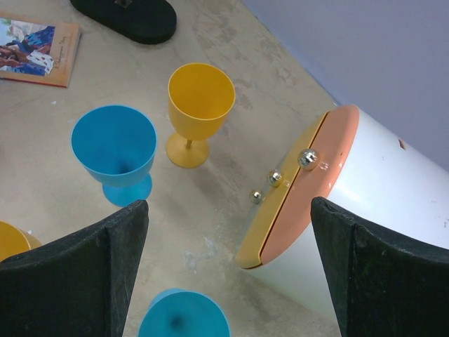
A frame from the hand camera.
A point further along the ray from the yellow cup at pixel (201, 91) past the blue cup at pixel (114, 138) lies on which side of the blue cup at pixel (114, 138), right or left?

left

If this camera image were flipped horizontally twice, which side of the blue cup at pixel (114, 138) would the yellow cup at pixel (201, 91) be on: right or left?

right

